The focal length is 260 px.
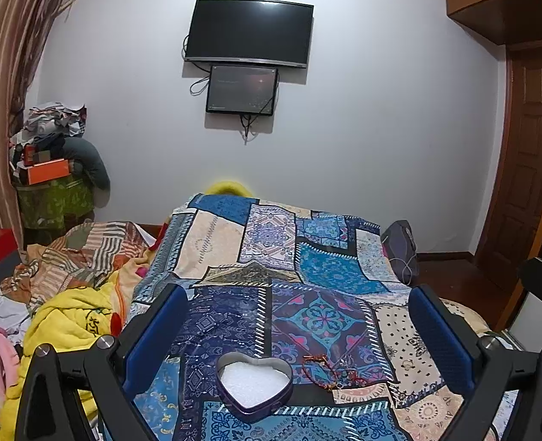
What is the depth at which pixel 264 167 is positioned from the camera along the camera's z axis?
1598 millimetres

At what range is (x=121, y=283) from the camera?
576mm

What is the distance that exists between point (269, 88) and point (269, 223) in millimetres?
877

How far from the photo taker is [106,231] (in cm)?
100.6

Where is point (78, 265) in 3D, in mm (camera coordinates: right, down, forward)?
(-720, 172, 777)

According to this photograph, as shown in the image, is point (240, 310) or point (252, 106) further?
point (252, 106)

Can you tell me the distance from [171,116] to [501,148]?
8.283 ft

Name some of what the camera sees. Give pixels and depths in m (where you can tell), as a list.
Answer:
- patchwork bedspread [322,270]: 0.774 m
- TV [250,32]: 1.241 m
- yellow blanket [66,321]
- wooden door [523,166]
- red beaded bracelet [331,372]
- purple heart-shaped tin [253,389]: 0.274 m

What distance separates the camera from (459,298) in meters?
1.43

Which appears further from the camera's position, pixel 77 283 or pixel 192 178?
pixel 192 178

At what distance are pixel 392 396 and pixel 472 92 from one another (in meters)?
2.20

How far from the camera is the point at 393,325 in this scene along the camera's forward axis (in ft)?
1.40

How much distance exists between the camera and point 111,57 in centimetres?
127.6

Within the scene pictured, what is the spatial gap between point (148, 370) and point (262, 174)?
1573 mm

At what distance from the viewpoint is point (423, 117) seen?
1.50m

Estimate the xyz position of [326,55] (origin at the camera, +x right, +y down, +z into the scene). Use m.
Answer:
(0.322, -1.013, 1.361)

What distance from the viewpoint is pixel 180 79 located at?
137.8cm

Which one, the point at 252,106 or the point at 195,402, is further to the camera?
the point at 252,106
